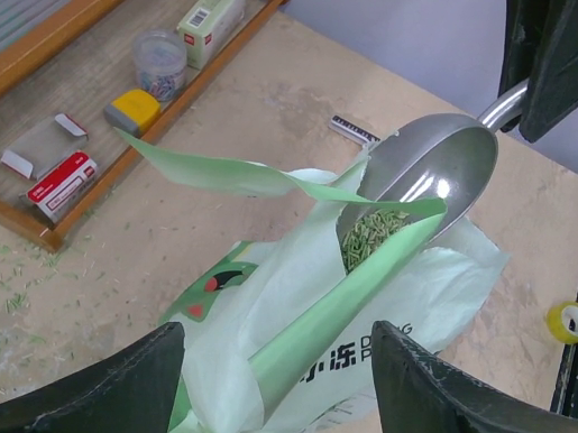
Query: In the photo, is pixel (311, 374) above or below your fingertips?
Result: below
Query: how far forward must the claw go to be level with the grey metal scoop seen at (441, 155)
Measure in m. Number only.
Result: 0.121
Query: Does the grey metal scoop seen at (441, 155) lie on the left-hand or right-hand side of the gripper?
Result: right
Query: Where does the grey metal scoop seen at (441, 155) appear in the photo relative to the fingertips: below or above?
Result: above
